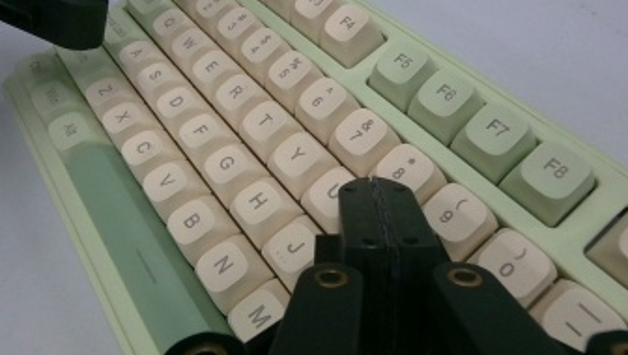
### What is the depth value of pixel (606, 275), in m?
It's 0.096 m away.

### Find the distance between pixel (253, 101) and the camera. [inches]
Somewhere near 5.7 in.

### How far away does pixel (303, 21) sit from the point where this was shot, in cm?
It's about 15.8 cm away.

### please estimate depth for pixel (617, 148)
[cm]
Roughly 14.2 cm from the viewpoint.

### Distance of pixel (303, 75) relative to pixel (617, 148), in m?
approx 0.117 m

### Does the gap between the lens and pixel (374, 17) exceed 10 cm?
Yes

